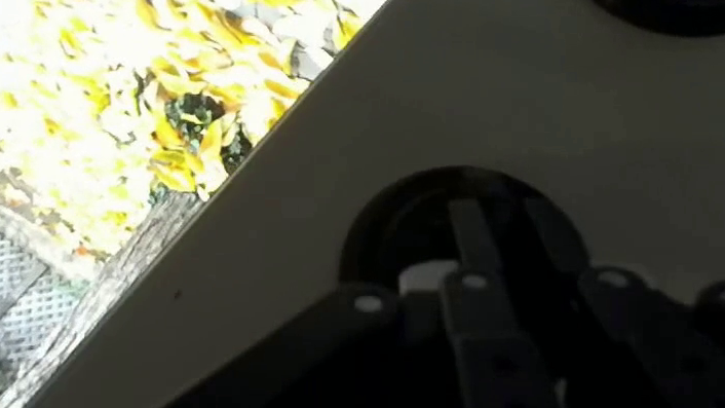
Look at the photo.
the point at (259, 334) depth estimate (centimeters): 18.4
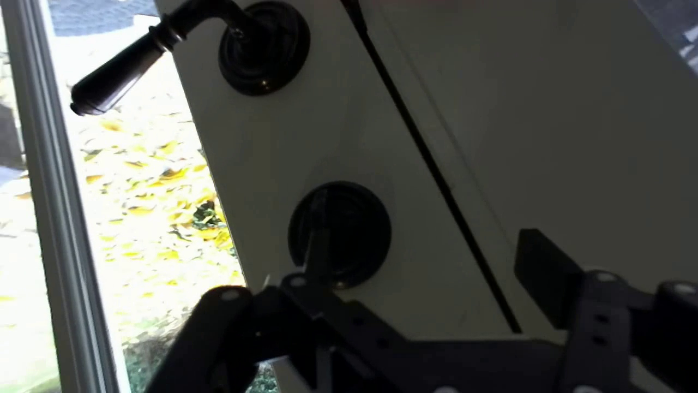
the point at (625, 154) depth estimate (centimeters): 19.6
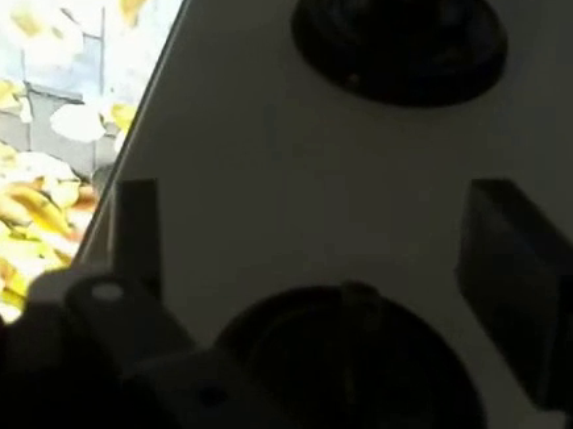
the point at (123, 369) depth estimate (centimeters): 10.3
